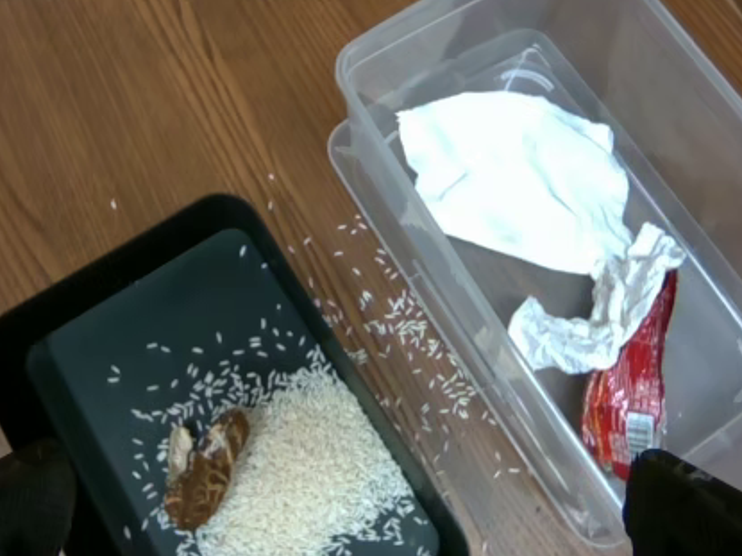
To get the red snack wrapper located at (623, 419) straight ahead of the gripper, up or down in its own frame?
down

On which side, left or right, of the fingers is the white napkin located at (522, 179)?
right

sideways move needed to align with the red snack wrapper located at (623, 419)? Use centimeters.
right by 16.1 centimeters

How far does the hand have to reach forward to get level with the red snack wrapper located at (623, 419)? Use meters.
0.198 meters

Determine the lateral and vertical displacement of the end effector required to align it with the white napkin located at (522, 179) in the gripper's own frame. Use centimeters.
right by 11.4 centimeters, down by 4.6 centimeters

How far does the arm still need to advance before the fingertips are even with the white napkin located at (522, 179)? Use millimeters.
306 millimeters

